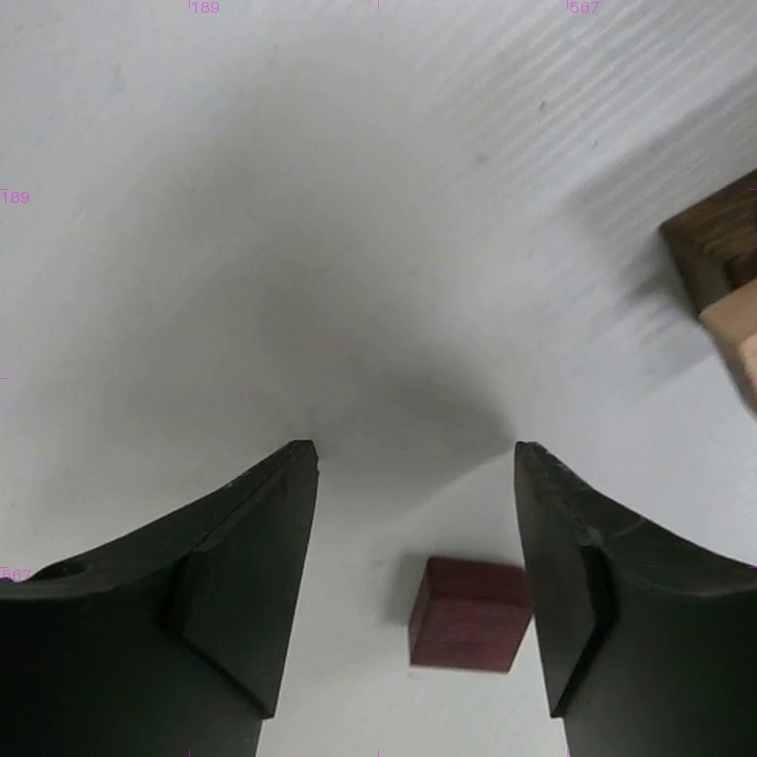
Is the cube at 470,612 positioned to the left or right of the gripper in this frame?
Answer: right
